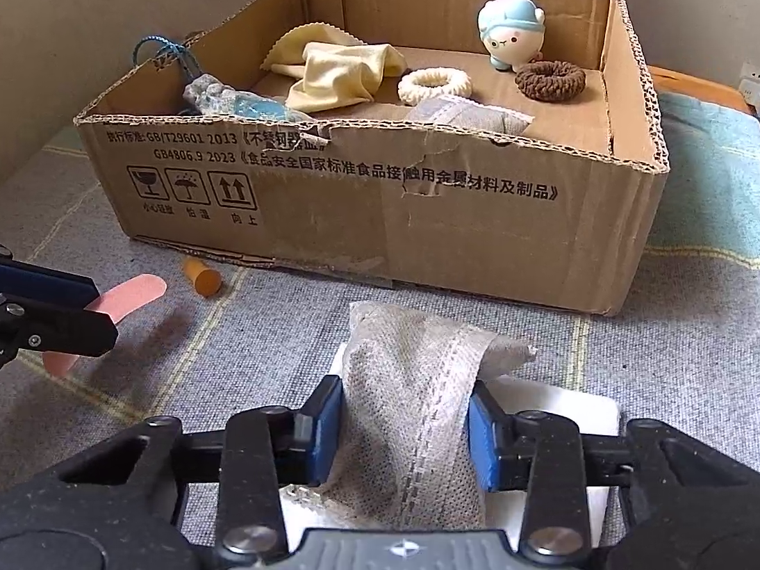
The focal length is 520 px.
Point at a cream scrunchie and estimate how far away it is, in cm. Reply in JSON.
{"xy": [423, 83], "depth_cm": 31.7}
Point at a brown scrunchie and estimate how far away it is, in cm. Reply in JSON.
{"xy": [554, 83], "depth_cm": 30.1}
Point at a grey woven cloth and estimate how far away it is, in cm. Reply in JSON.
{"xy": [728, 343], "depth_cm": 19.0}
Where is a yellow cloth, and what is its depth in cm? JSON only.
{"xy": [338, 70], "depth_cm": 28.5}
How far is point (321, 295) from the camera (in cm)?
22.5
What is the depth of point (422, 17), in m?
0.37
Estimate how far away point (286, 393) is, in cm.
19.1
